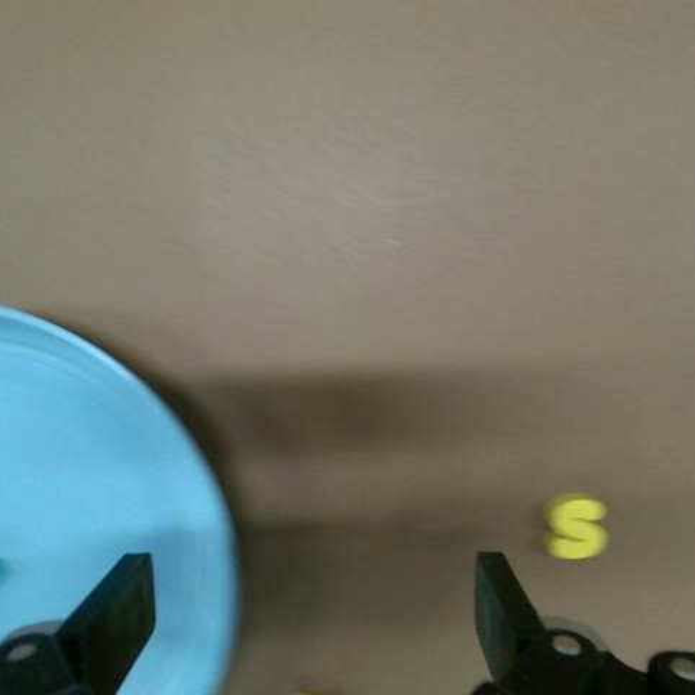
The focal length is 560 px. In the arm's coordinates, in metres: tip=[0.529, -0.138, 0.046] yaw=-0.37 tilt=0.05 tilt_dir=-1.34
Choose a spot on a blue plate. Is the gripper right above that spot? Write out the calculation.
Blue plate: at (29, 449)
Going straight down, the gripper lands at: (320, 494)
Offset right in the picture: about -0.108 m
Offset up in the picture: about 0.022 m
Picture right, in the arm's axes = (cos(yaw), sin(yaw)) = (cos(-0.37), sin(-0.37)) = (0.932, -0.362)
Picture up, in the arm's axes = (-sin(yaw), cos(yaw)) = (0.362, 0.932)
Move = offset right * picture right + offset up * picture up = -0.108 * (0.932, -0.362) + 0.022 * (0.362, 0.932) = (-0.093, 0.060) m
Target = tip + move = (0.529, -0.138) + (-0.093, 0.060) = (0.436, -0.078) m
Length of the move = sqrt((-0.093)^2 + 0.060^2) = 0.111 m
Lined up (within 0.02 m)? 0.111 >= 0.02, so no
